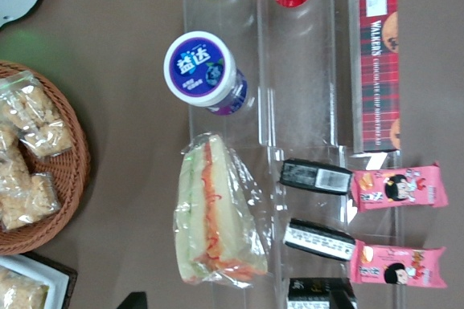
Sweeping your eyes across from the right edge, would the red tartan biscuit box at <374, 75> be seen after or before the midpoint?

Before.

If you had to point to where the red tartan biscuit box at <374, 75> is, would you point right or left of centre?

Right.

